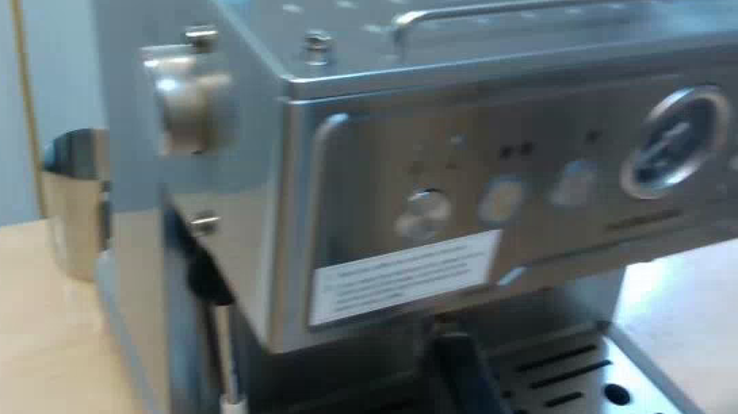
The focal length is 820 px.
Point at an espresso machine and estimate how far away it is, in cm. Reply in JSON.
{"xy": [373, 161], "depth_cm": 22.9}
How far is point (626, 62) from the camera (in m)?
0.248
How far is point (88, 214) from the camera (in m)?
0.574
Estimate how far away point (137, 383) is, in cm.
49.0
